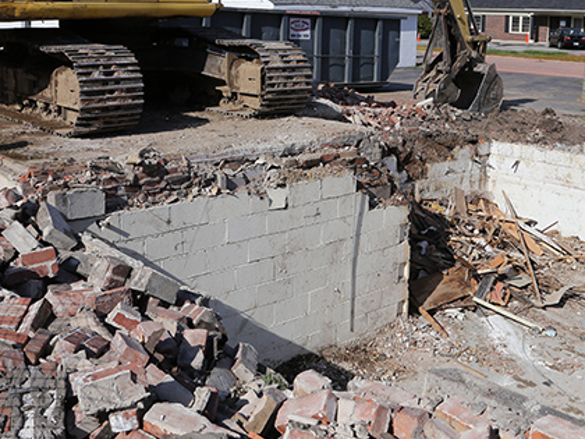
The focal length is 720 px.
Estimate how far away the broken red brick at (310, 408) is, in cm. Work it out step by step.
Opposite edges: (275, 418), (336, 404)
True size: about 33.8 cm
Size in pixels = sqrt((336 - 275)^2 + (418 - 404)^2) = 63 px
Depth = focal length * true size / size in pixels = 720 * 33.8 / 63 = 386.3 cm
